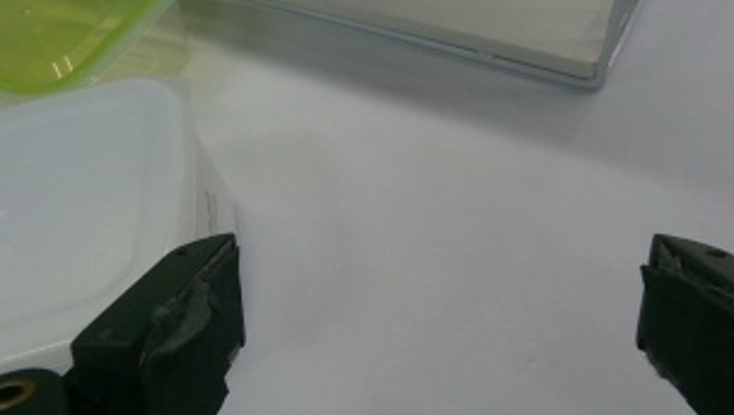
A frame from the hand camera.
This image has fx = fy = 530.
Let me know the depth of the white lid near (18, 244). I need it in centimeters.
16.9cm.
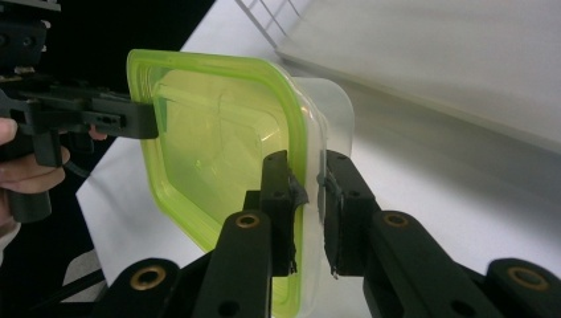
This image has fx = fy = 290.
Let me know the depth of the point at (101, 194). I need it in centimeters.
38.8cm.
